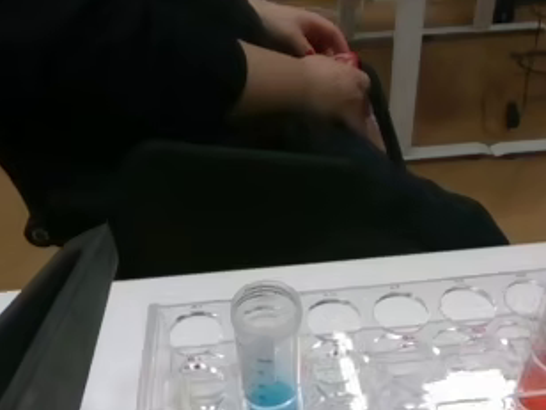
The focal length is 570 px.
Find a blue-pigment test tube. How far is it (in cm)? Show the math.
Pixel: (266, 300)
Edges: (239, 370), (299, 361)
Size in the image = sqrt((299 - 239)^2 + (370 - 361)^2) = 61 px
Physical size: about 2.7 cm
Depth = focal length * physical size / size in the image = 570 * 2.7 / 61 = 25.2 cm
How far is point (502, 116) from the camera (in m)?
1.962
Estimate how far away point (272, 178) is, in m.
0.585
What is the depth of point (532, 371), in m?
0.296
